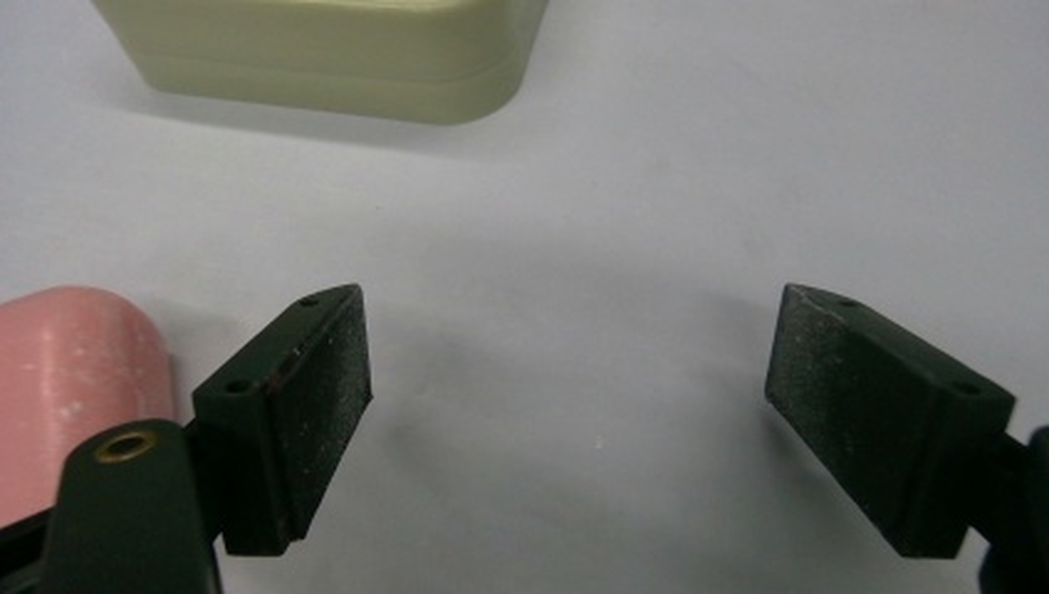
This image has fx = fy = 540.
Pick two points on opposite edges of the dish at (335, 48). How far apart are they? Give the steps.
Real size ≈ 11.2 cm
Edges: (134, 63), (525, 63)
Size in pixels = 525 - 134 = 391 px
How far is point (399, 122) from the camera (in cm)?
15.0
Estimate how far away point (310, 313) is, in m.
0.08
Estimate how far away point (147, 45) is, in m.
0.15
